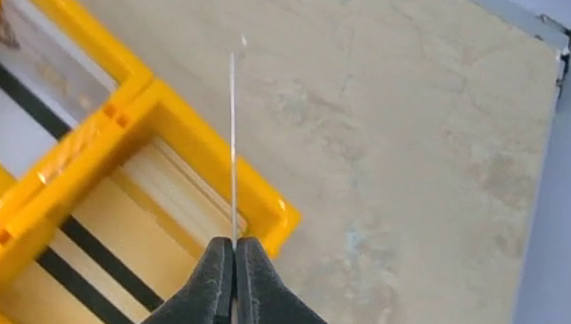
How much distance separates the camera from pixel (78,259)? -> It's 36.4cm away.
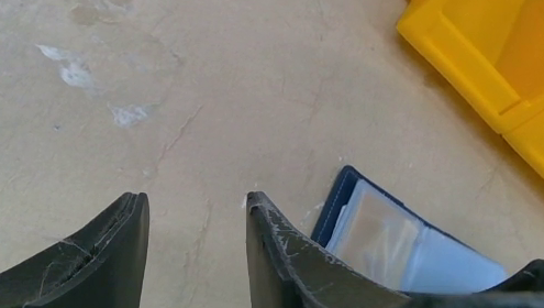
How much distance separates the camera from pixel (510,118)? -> It's 36.5cm away.
